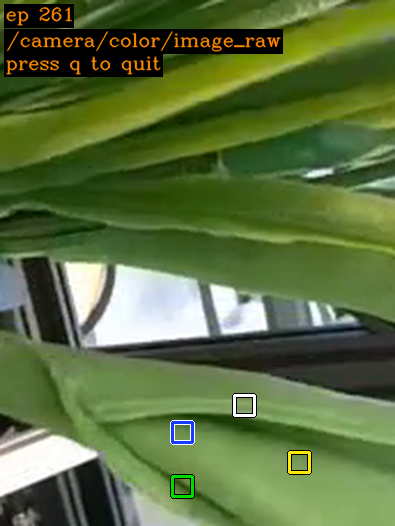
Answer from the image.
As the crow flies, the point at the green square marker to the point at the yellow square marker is 1.2cm.
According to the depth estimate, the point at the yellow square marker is 8.0cm from the camera.
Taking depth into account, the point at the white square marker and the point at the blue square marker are 0.8cm apart.
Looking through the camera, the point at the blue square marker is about 8.0cm away.
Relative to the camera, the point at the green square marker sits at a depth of 7.9cm.
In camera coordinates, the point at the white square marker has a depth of 7.7cm.
